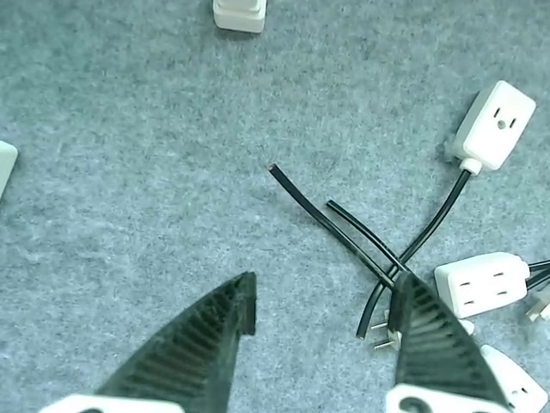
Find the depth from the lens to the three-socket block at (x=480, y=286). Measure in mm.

approx. 235 mm

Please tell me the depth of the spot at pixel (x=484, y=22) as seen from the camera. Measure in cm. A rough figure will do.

approx. 25 cm

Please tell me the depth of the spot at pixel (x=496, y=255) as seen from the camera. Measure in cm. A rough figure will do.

approx. 25 cm

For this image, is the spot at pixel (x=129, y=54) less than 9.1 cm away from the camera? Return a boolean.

false

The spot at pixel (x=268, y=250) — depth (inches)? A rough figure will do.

approx. 9 in

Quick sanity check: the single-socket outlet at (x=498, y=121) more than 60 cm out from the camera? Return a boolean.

false

